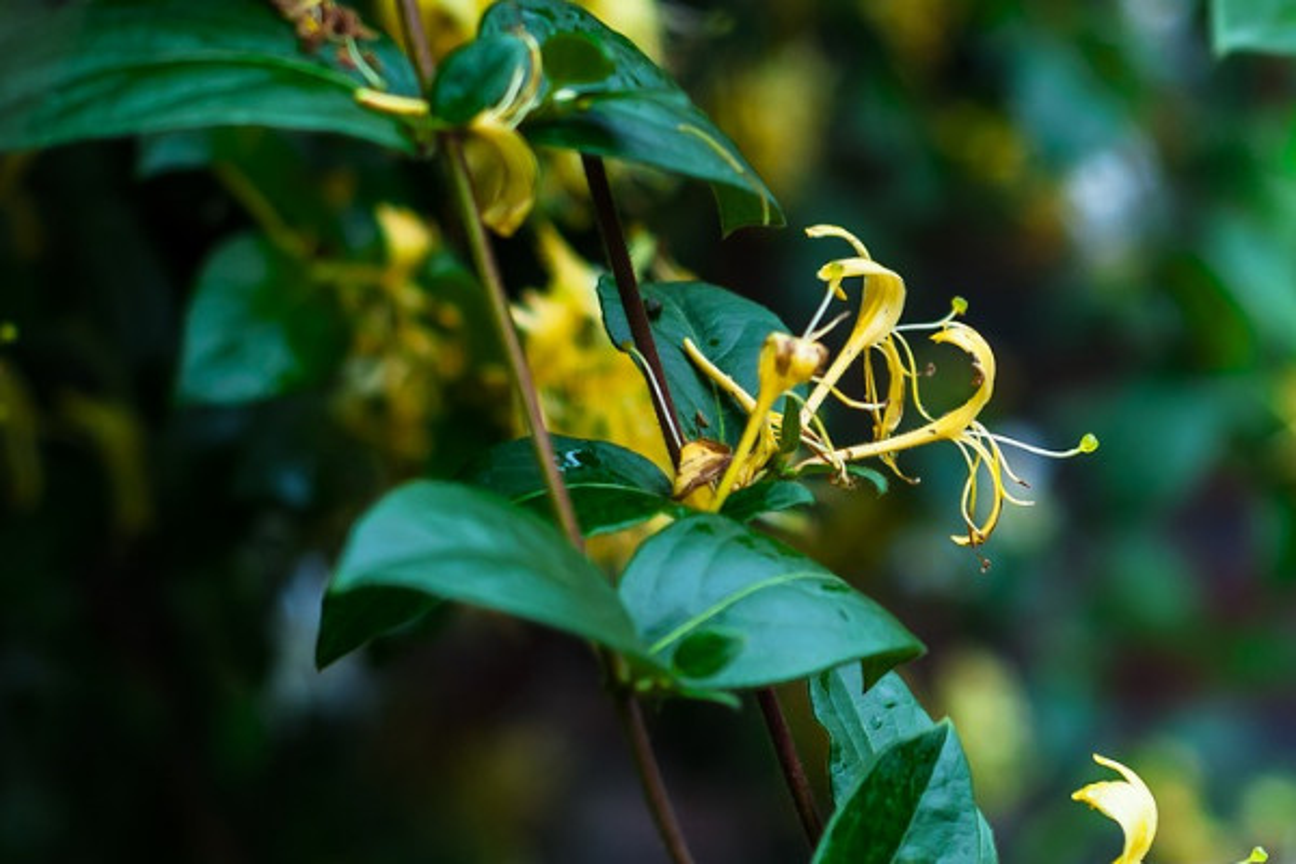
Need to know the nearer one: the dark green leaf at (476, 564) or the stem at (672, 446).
dark green leaf
